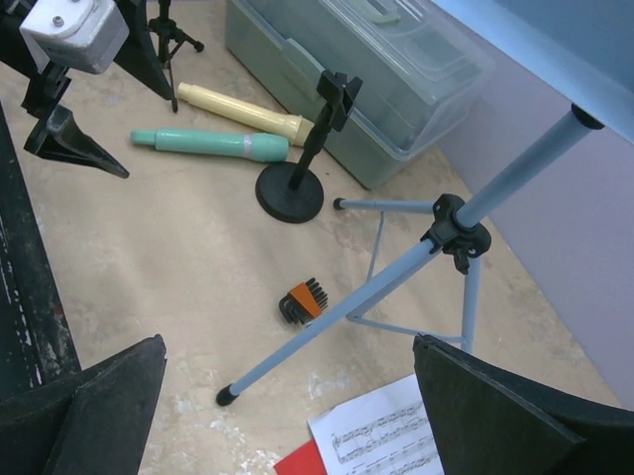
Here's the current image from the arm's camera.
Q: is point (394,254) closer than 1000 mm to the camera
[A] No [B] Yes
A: B
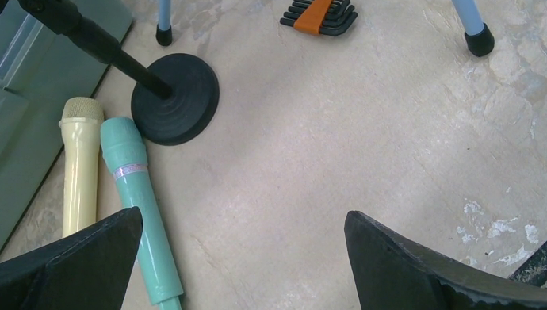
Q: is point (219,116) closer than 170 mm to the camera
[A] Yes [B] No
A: B
